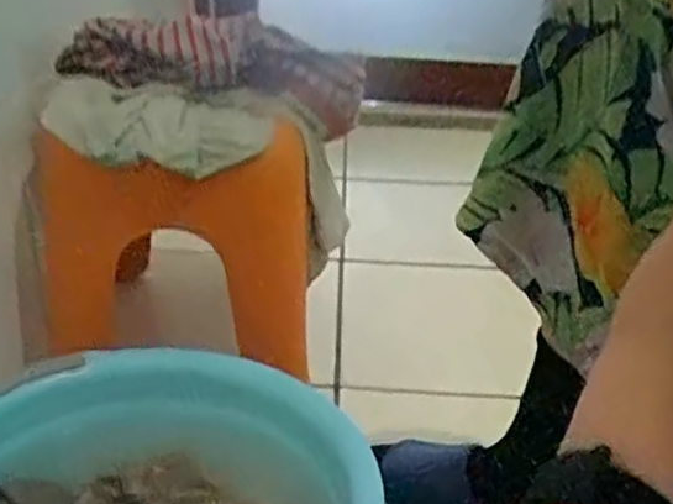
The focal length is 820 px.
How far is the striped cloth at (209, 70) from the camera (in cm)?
71.5
